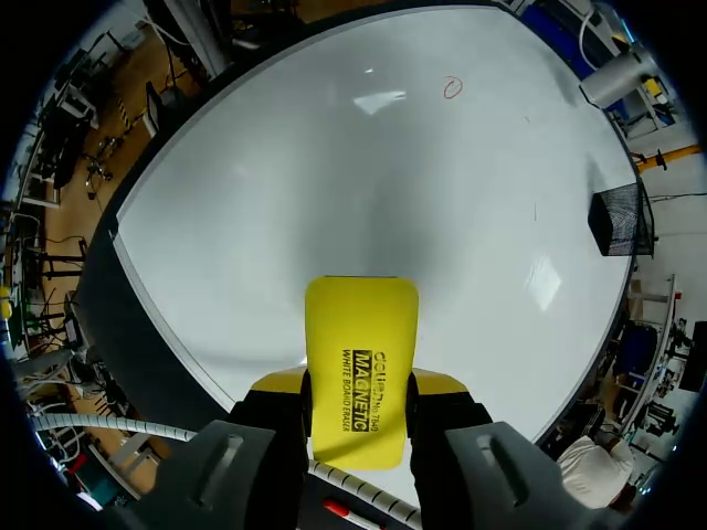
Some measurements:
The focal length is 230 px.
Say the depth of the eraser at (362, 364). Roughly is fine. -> around 3 inches
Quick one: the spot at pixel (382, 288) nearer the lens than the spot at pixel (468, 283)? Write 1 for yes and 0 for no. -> 1
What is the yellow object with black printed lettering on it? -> A magnetic whiteboard eraser
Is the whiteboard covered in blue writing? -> No
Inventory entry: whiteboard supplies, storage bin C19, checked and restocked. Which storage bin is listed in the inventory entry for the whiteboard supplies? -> C19
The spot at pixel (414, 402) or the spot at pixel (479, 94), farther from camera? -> the spot at pixel (479, 94)
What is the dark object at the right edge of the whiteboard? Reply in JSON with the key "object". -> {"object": "black mesh holder"}
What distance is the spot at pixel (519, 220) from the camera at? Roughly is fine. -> around 7 inches
